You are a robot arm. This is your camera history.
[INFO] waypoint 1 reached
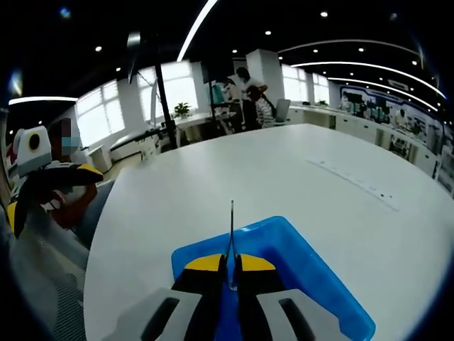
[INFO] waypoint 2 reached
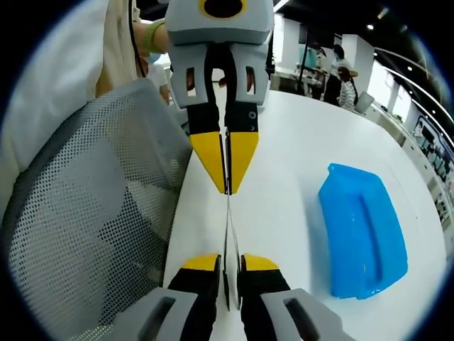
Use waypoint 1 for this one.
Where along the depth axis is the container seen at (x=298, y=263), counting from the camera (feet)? 0.4 ft
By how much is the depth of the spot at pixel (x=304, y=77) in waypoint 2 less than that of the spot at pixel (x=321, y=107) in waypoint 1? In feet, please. 7.2 ft
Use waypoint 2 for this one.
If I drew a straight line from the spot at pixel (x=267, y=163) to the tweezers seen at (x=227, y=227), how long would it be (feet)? 0.4 ft
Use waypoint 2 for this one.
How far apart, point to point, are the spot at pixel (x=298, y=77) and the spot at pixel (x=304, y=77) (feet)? 0.3 ft
